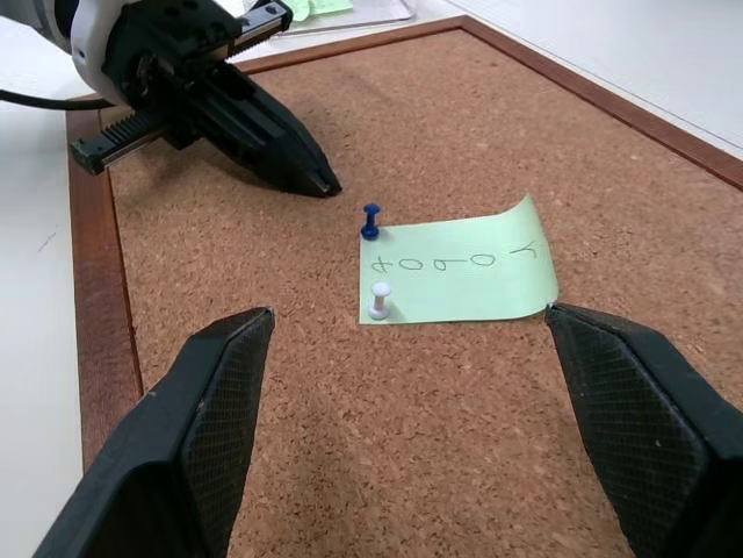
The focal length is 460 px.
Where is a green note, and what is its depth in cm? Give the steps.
Position in the image: (478, 267)
Endpoints: (360, 291), (548, 251)
Size in pixels = √((548 − 360)² + (291 − 251)²) = 192 px
Physical size ≈ 7.5 cm
Distance from the camera = focal length × physical size ÷ size in pixels = 460 × 7.5 ÷ 192 = 18.0 cm
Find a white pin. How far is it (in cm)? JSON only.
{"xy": [377, 308], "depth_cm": 15.9}
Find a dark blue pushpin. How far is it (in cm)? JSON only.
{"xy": [369, 231], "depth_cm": 18.7}
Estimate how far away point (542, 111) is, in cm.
25.7
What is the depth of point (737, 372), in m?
0.142
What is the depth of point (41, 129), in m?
0.288
